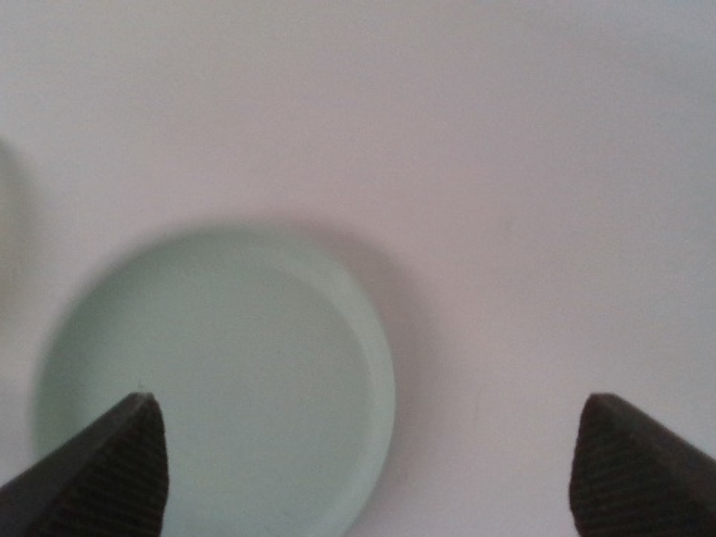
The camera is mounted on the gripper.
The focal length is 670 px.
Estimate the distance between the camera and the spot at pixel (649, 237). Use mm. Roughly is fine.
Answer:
386 mm
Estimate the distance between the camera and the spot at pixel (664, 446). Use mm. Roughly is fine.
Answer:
97 mm
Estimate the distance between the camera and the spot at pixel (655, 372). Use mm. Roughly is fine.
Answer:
360 mm
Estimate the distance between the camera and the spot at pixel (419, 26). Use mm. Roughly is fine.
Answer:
440 mm
